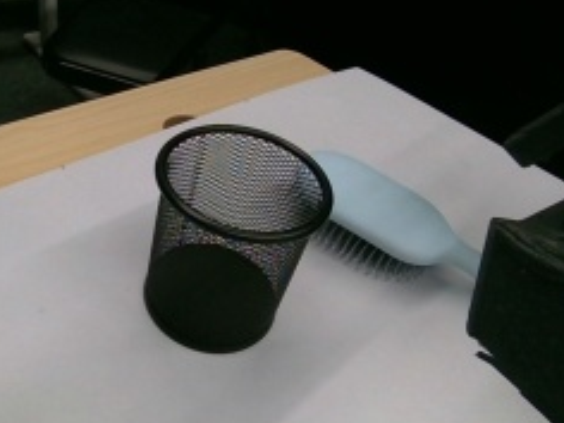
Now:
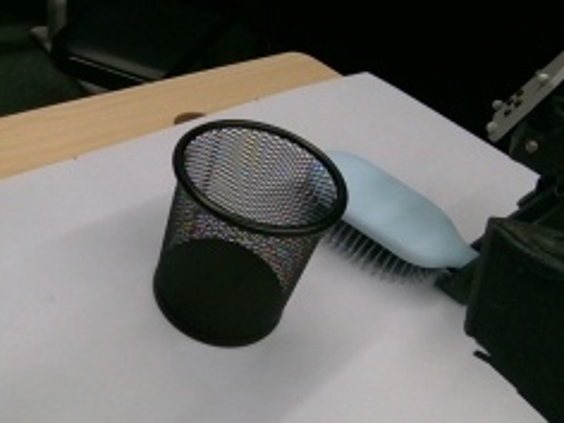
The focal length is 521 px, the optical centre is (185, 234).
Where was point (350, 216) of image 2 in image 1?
[339, 216]
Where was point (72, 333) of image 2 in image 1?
[64, 345]
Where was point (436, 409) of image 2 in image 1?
[432, 409]
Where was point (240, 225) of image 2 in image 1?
[224, 233]
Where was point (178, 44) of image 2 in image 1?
[169, 45]
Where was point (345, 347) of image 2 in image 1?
[339, 349]
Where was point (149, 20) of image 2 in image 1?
[139, 22]
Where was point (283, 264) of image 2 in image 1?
[270, 269]
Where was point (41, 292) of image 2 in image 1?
[32, 305]
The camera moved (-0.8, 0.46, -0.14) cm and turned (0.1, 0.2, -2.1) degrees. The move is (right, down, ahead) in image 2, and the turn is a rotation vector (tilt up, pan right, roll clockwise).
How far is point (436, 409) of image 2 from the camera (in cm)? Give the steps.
Match in image 1: (432, 409)
Lens distortion: small
Corrected for the turn = (432, 409) rotated by (-0.1, -0.2, 2.1) degrees = (423, 419)
Shift in x = 423 - 436 = -13 px
Pixels from centre = 423 - 185 = 238 px
Depth = (focal length * move right - pixels from centre * move ahead) / shift = (521 * (-0.8) - 238 * (-0.14)) / (-13) = (-416.8 - (-33.32)) / (-13) = -383.48 / (-13) = 29.5 cm
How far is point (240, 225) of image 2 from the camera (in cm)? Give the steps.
Match in image 1: (224, 233)
Lens distortion: small
Corrected for the turn = (224, 233) rotated by (-0.1, -0.2, 2.1) degrees = (222, 235)
Shift in x = 222 - 240 = -18 px
Pixels from centre = 222 - 185 = 37 px
Depth = (focal length * move right - pixels from centre * move ahead) / shift = (521 * (-0.8) - 37 * (-0.14)) / (-18) = (-416.8 - (-5.18)) / (-18) = -411.62 / (-18) = 22.9 cm
